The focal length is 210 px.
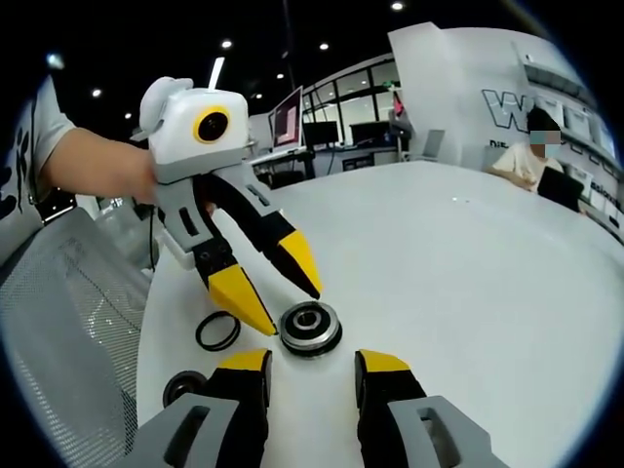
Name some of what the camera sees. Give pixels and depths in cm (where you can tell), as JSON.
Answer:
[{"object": "loose rubber ring", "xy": [215, 331]}, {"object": "bare metal wheel", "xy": [182, 387], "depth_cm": 9.0}]

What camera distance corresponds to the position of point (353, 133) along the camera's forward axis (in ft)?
10.00

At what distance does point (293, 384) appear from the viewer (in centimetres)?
11.2

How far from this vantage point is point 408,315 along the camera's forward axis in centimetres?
14.8

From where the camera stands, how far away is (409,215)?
12.41 inches

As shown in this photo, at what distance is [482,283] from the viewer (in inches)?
6.10

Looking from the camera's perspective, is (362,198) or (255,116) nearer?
(362,198)

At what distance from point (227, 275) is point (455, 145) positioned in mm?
2442

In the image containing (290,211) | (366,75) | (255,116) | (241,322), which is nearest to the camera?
(241,322)

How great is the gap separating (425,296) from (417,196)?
31.7 centimetres

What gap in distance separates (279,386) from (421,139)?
2.54 meters

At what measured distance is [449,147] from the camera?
166.8 cm

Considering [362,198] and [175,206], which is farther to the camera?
[362,198]

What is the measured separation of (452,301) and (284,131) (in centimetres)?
83.4

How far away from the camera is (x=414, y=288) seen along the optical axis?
172 mm

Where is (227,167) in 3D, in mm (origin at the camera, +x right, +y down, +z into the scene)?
(-72, -68, 152)

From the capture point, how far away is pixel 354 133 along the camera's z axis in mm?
3038

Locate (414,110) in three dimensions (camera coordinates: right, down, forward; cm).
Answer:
(116.1, -158.8, 176.1)
